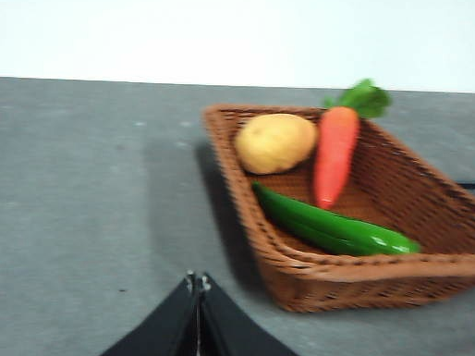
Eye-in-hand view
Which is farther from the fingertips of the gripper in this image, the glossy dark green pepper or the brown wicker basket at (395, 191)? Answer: the brown wicker basket
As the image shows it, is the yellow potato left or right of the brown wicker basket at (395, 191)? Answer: left
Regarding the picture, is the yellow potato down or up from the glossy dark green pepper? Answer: up
